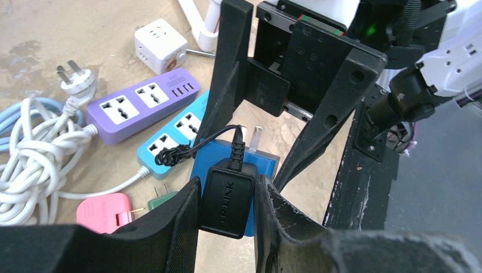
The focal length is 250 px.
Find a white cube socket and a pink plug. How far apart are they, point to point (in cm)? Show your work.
White cube socket: pixel (161, 45), depth ≈ 35.6 cm
Pink plug: pixel (105, 212), depth ≈ 28.8 cm
Offset in the image plane ≈ 22.8 cm
Depth offset = 35.6 - 28.8 = 6.8 cm
Total distance = √(offset in the image plane² + depth offset²) = √(22.8² + 6.8²) = 23.8 cm
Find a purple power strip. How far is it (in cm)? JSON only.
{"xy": [142, 108], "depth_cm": 31.7}
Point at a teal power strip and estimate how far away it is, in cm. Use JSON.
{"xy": [176, 133], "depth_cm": 34.0}
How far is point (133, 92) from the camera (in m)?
0.321
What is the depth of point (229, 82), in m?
0.184
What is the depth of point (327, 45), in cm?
15.3
